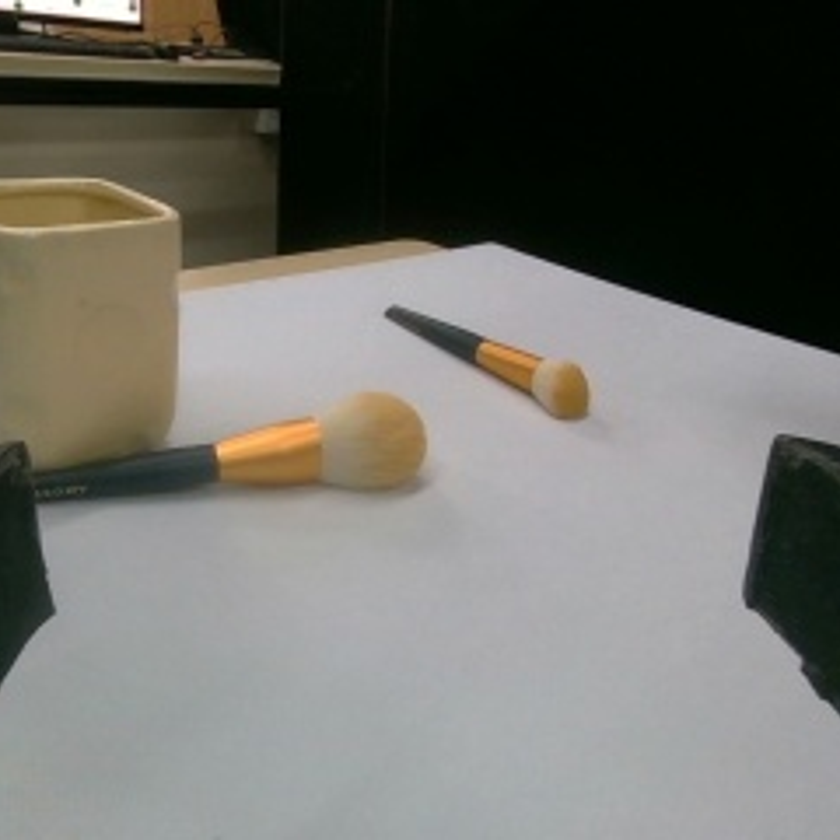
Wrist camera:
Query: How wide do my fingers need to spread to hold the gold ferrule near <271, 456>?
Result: approx. 2.4 cm
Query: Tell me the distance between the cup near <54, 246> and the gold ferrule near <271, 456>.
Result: approx. 12.2 cm
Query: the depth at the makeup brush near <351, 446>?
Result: approx. 33.0 cm
